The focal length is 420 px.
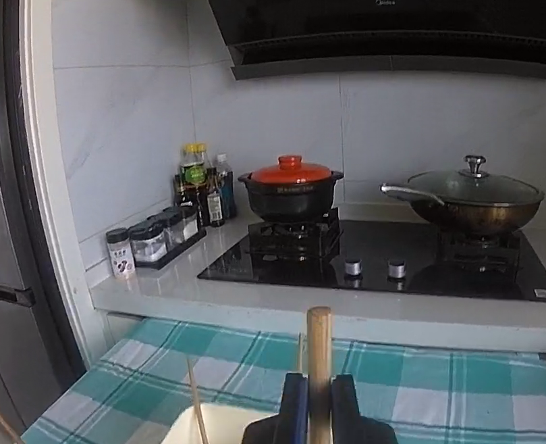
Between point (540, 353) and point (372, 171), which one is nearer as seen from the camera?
point (540, 353)

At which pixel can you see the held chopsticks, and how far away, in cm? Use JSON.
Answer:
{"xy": [319, 347], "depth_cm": 12.4}

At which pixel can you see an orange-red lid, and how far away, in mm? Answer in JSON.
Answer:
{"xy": [291, 168], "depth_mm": 957}

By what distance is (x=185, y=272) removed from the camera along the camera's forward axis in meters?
0.933

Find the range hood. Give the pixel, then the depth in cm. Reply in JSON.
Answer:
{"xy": [385, 4], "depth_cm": 88.1}

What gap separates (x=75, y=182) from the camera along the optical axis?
2.808ft

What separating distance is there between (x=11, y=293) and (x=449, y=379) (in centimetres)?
106.7

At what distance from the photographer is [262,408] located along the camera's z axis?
0.560m

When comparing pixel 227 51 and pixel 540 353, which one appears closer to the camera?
pixel 540 353

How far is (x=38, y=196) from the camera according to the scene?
0.778 m

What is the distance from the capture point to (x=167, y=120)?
118.7cm

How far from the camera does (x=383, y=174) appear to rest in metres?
1.174

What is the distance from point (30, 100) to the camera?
2.355 ft

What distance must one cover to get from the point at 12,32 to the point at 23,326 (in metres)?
0.744

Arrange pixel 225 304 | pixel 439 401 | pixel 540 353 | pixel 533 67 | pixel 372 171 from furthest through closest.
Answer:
pixel 372 171
pixel 533 67
pixel 225 304
pixel 540 353
pixel 439 401

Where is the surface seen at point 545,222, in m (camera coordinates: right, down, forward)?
(0.788, -0.022, 1.023)

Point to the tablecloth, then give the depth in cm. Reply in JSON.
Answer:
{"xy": [460, 415], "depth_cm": 48.7}

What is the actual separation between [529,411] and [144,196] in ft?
3.329

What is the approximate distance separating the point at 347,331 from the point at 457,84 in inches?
30.22

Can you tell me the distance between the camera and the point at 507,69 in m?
0.889

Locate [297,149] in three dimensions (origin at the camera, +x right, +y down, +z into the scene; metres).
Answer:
(0.073, -0.221, 1.241)
